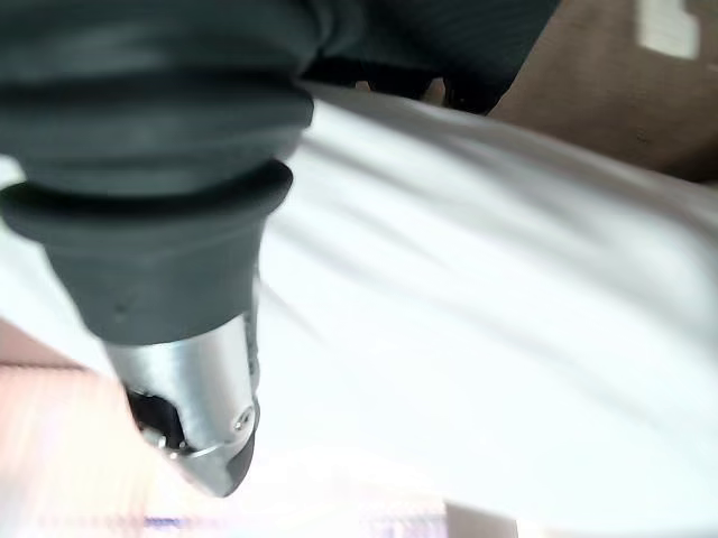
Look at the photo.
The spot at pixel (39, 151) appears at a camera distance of 0.10 m.
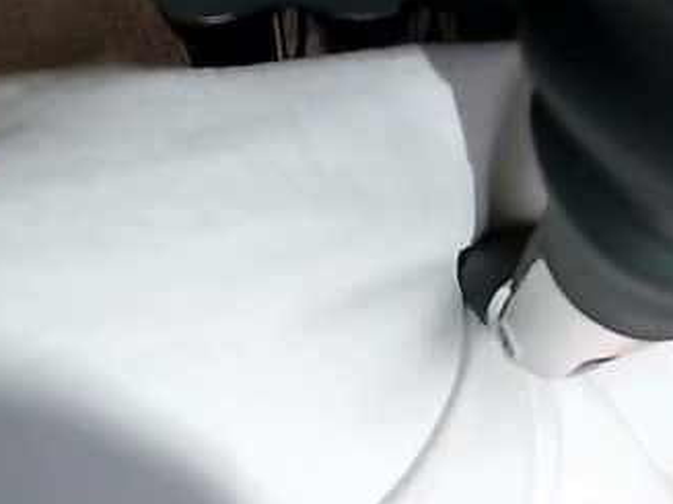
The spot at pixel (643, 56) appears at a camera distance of 0.08 m.
